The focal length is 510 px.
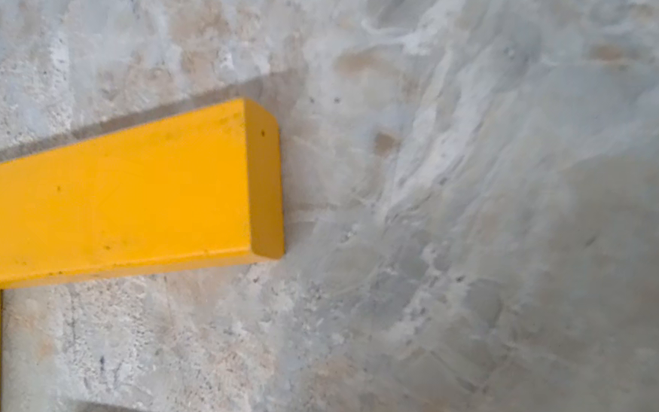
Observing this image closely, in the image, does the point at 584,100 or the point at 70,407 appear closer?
the point at 584,100

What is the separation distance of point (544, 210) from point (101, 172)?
0.094 m

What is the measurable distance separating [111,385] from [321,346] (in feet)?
0.197

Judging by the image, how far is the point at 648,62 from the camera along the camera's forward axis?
0.095 meters

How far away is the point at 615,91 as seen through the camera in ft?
0.315

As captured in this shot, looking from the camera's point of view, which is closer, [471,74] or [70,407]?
[471,74]

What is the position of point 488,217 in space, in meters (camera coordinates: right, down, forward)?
(0.030, 0.003, 0.100)

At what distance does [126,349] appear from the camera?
0.124 metres

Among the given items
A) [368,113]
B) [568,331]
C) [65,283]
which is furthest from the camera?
[65,283]

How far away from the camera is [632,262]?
90mm

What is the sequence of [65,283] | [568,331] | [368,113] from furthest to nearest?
[65,283]
[368,113]
[568,331]

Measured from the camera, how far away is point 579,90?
0.098m

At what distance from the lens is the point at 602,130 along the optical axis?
0.314 feet

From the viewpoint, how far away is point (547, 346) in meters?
0.092

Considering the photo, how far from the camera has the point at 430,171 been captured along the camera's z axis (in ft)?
0.345

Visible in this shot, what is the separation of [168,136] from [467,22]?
0.065 metres

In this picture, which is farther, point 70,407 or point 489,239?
point 70,407

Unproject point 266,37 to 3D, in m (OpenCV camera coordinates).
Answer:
(-0.016, -0.036, 0.124)

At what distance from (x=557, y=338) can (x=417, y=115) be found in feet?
0.158

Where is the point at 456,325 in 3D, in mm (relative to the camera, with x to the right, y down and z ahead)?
(24, 22, 98)

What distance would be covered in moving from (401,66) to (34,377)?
0.125 meters

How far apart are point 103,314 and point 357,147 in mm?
78

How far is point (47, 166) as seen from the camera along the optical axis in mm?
122
